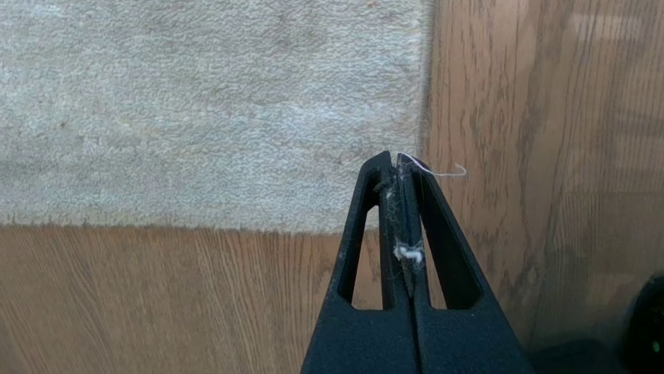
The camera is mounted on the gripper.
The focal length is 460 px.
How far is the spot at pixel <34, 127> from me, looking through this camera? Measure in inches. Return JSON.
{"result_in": 18.2}
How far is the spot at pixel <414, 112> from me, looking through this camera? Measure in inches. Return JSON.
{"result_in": 16.5}
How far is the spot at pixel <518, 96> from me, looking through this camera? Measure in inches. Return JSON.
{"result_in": 16.4}
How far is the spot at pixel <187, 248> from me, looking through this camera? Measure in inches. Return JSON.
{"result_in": 20.2}
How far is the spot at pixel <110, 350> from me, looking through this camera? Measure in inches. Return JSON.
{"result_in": 23.3}
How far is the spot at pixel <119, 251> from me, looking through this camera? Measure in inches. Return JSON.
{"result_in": 20.7}
